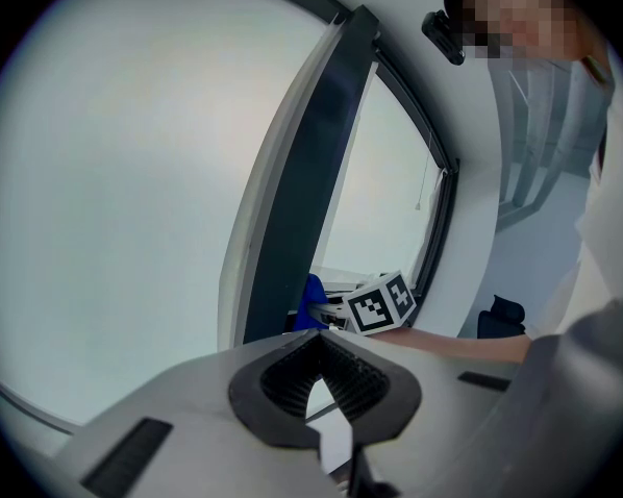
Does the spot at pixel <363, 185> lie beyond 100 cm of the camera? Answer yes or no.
No.

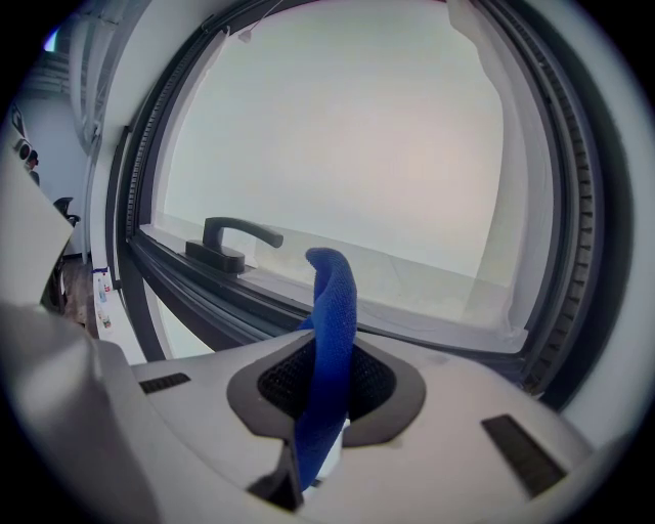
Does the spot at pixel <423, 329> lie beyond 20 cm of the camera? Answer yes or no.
No.

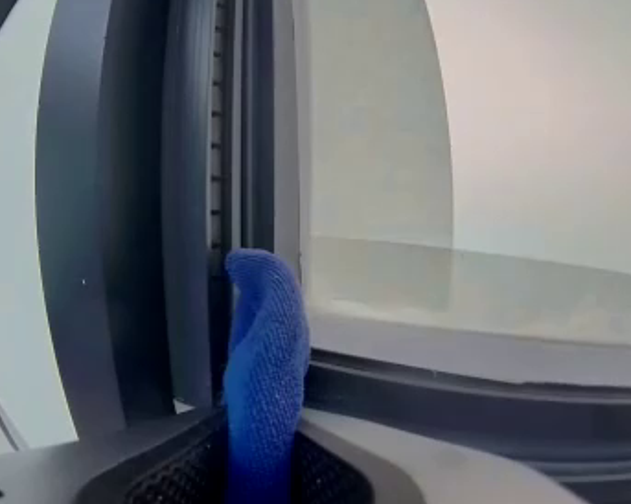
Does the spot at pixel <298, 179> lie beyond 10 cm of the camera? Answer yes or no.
Yes.

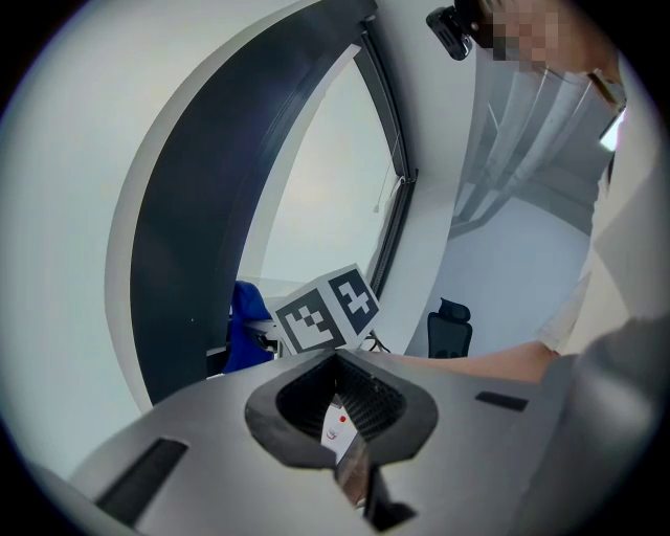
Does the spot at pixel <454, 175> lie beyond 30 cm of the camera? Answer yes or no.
Yes.

